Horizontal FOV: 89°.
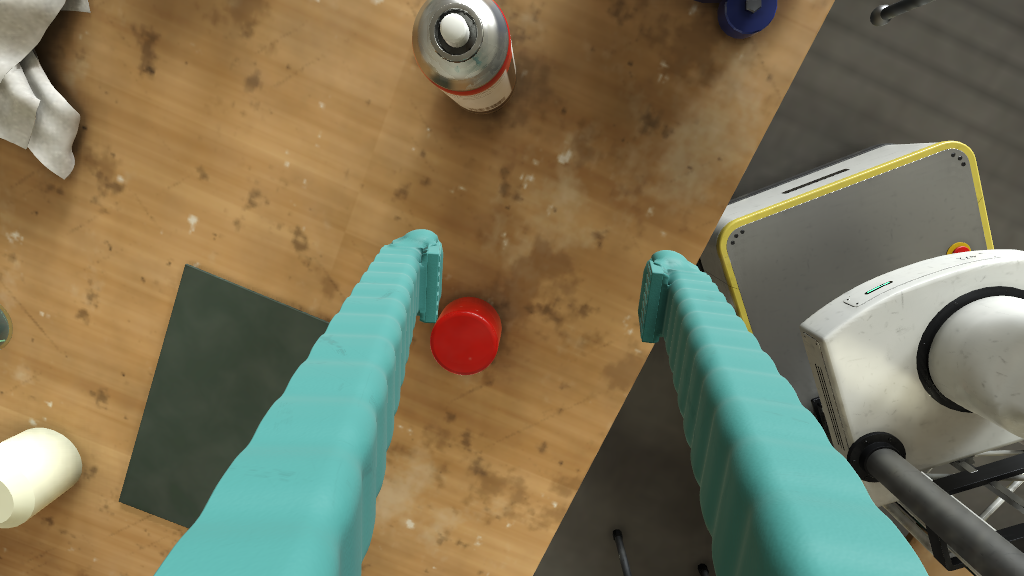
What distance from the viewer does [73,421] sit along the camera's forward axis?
1.897 ft

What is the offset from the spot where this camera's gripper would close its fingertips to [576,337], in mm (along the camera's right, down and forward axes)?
(49, 53, 232)

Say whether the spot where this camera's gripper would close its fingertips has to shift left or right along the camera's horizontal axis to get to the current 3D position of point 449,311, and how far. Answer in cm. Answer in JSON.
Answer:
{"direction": "left", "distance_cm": 7.5}

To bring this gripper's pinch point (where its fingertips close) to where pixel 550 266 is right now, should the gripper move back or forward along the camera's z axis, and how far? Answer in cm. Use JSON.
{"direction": "forward", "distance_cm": 21.6}

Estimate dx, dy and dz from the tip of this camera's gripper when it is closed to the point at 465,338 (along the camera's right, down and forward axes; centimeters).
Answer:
(-6.0, 5.0, 18.3)

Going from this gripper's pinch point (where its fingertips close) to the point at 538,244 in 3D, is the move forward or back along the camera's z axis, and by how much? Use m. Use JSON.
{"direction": "forward", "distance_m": 0.212}

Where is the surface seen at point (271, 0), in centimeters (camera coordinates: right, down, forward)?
(-21.6, -25.8, 47.2)

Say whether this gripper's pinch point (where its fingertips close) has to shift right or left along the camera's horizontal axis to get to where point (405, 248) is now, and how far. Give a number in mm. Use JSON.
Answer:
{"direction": "left", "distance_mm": 73}

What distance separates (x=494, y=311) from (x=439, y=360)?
7.5cm

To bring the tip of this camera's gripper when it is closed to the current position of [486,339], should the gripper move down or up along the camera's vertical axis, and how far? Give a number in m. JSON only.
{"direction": "down", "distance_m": 0.051}

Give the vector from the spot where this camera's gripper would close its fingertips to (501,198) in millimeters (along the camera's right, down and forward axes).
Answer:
(-27, -83, 203)

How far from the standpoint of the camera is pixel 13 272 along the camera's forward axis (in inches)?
21.29

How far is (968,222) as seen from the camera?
1.056 meters

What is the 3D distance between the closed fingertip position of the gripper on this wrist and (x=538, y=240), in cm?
21.6

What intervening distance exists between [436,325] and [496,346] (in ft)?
0.193

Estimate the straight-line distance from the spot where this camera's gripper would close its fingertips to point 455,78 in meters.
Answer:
0.143

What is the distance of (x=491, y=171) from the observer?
1.640ft

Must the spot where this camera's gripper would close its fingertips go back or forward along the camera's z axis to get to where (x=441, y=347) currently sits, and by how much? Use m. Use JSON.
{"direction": "forward", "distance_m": 0.185}

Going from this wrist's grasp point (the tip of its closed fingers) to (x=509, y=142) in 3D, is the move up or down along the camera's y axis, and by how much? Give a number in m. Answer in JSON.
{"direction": "up", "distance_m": 0.133}

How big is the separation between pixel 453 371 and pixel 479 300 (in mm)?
76
